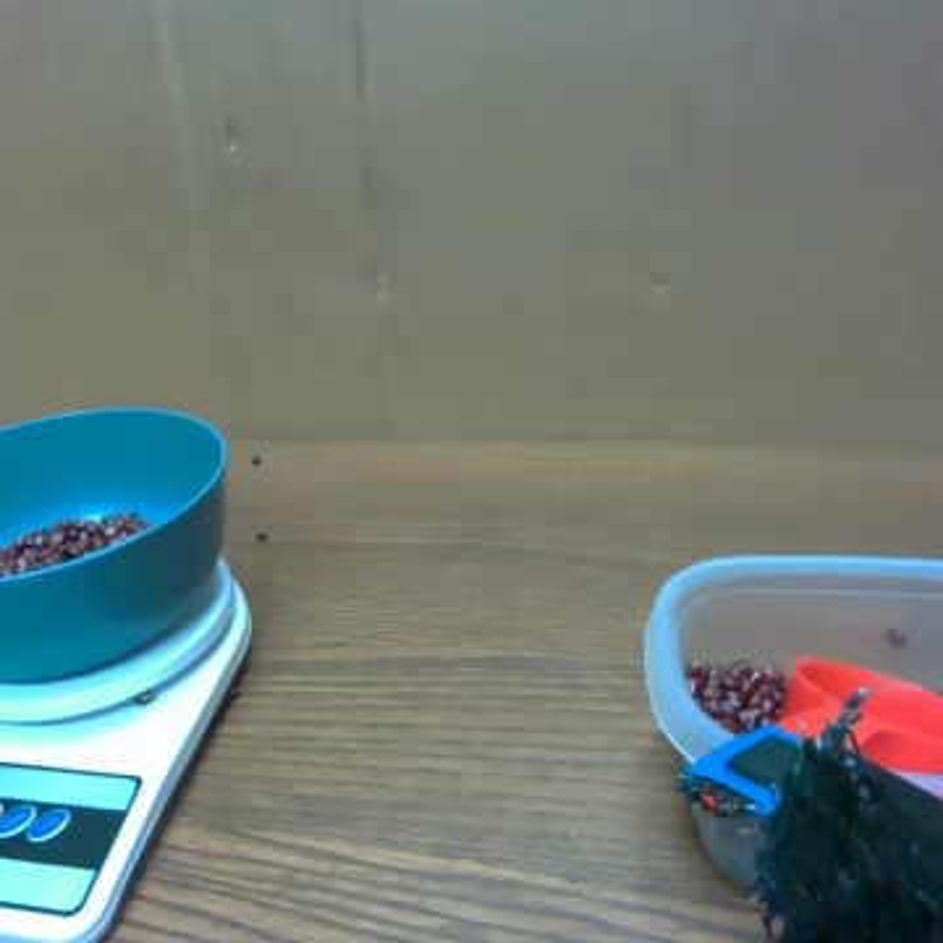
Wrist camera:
Prompt: Horizontal alignment with the bowl at [30, 627] requires moving which way, left or right?
Response: Left.

Prompt: Determine the axial distance between the fingertips and the bowl at [30, 627].
Response: 19.6 cm.

Prompt: how far left-right is the red plastic scoop relative to the hand
Response: Right: 17.1 cm.

Prompt: How much more must the gripper move forward for its fingers to be level with the red plastic scoop?
Response: 13.5 cm.

Prompt: left or right of the gripper, the scale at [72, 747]?
Response: Left.

Prompt: How far must I push the gripper forward so the fingertips line up with the scale?
Response: 19.0 cm.

